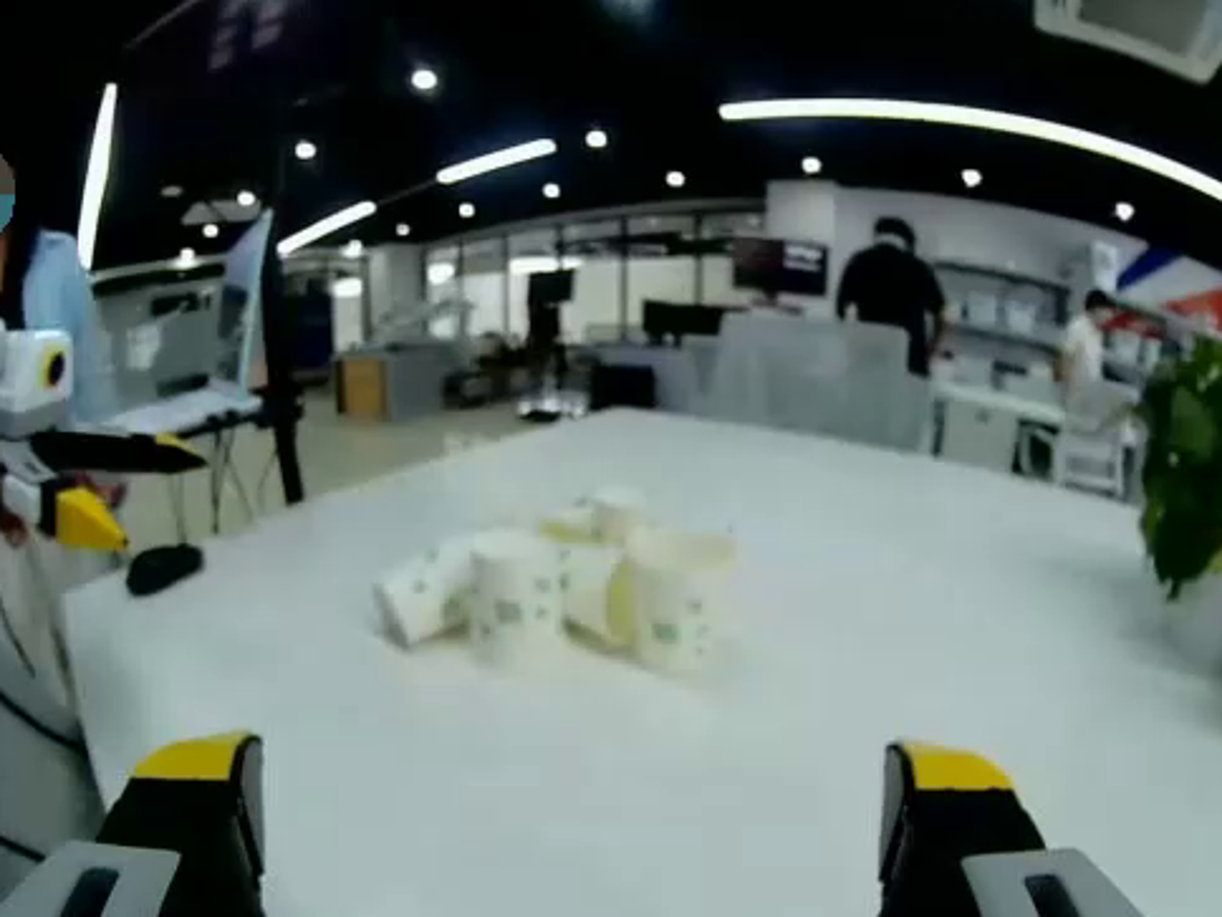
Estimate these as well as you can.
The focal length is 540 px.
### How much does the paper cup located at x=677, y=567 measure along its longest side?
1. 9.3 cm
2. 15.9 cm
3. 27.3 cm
1

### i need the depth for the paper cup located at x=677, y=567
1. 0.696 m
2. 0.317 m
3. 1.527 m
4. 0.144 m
2

